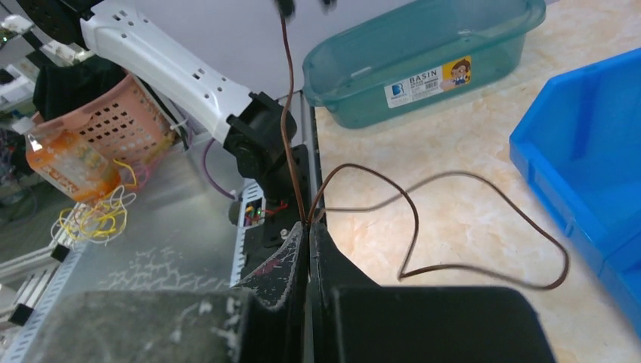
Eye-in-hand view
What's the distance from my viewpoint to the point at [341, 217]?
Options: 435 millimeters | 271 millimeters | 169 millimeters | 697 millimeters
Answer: 435 millimeters
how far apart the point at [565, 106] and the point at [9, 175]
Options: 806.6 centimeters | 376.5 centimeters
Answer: 376.5 centimeters
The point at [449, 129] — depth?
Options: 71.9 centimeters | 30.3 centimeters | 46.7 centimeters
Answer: 46.7 centimeters
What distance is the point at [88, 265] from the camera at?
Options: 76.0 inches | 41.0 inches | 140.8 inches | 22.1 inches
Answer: 22.1 inches
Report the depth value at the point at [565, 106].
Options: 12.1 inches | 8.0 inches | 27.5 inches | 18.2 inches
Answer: 12.1 inches
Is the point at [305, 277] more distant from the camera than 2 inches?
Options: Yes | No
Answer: Yes
